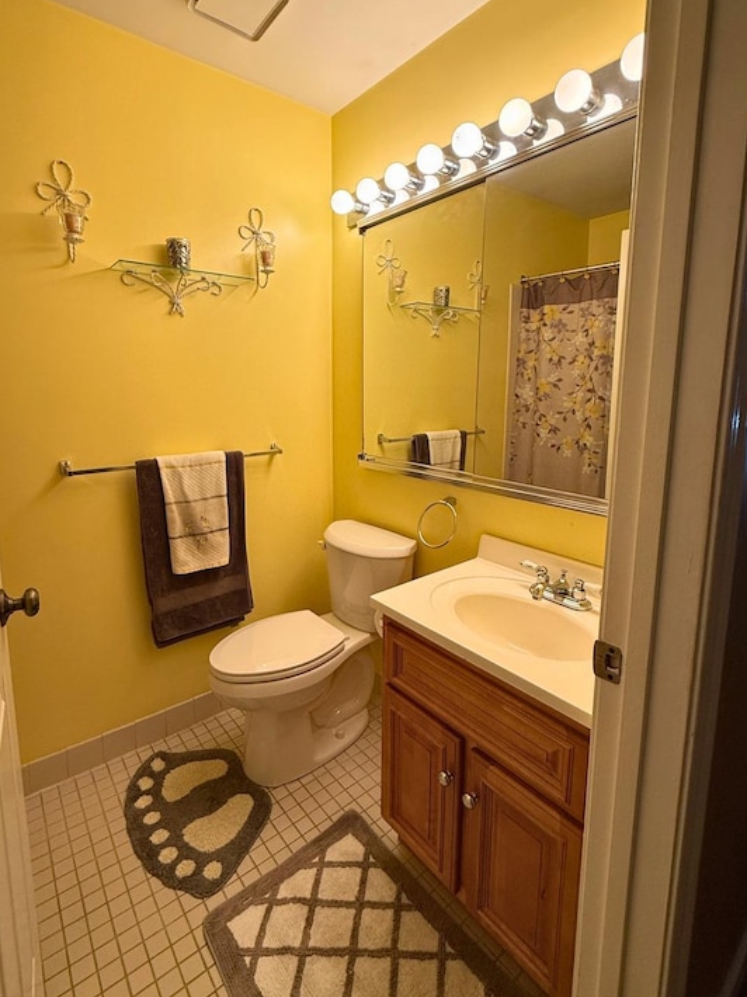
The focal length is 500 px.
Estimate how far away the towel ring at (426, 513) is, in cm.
179.2
